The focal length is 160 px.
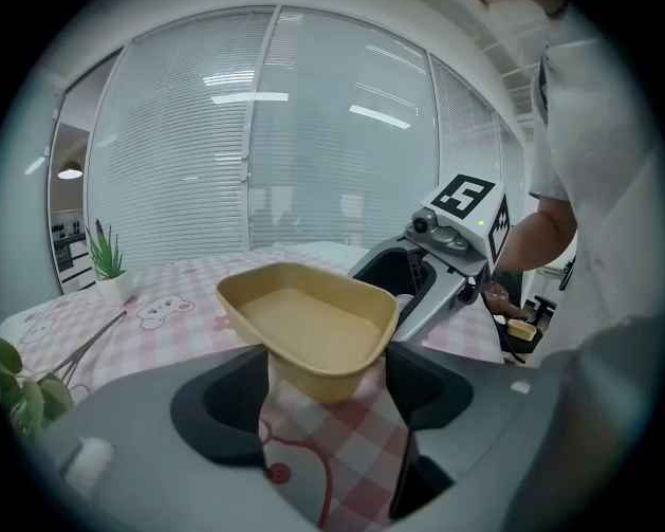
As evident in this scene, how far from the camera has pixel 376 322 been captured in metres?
0.151

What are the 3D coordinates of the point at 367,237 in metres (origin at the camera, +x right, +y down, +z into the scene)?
(0.187, -0.153, 0.839)

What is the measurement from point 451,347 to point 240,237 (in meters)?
0.780

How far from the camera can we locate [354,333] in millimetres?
146

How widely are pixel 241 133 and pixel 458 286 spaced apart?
879 mm

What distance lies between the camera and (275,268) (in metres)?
0.158

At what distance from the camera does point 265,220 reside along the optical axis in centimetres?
67.1

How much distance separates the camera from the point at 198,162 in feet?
1.654

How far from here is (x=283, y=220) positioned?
69.5 centimetres

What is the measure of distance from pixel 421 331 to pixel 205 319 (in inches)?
9.12

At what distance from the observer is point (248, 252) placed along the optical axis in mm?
480

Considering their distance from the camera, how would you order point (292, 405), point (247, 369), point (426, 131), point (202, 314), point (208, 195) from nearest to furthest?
point (247, 369) < point (292, 405) < point (202, 314) < point (208, 195) < point (426, 131)

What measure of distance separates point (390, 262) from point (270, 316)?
0.159 metres

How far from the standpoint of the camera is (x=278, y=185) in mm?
643

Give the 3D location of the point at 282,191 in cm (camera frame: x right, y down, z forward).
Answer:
(-22.0, -33.0, 65.7)

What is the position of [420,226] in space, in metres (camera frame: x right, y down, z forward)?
(0.098, -0.044, 0.163)

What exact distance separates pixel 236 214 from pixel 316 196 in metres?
0.371

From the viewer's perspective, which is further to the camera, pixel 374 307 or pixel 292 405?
pixel 374 307

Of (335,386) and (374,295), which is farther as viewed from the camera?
(374,295)

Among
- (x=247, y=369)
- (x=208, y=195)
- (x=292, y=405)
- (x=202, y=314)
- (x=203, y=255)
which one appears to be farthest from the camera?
(x=203, y=255)

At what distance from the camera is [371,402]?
9.5 centimetres

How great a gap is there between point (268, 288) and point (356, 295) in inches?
3.61

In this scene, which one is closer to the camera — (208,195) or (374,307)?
(374,307)
